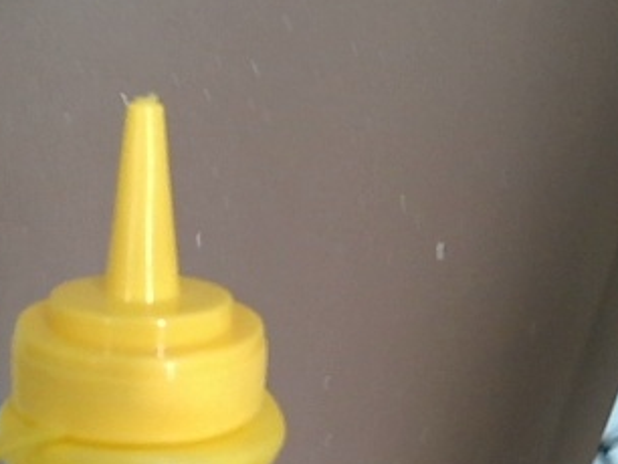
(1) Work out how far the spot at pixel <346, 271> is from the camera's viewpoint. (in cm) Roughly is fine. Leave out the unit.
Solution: 38
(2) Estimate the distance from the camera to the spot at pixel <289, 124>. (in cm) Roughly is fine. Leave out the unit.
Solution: 35
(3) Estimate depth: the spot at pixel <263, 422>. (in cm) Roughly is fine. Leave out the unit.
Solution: 12
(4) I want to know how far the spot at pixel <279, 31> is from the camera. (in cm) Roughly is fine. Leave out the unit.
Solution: 33
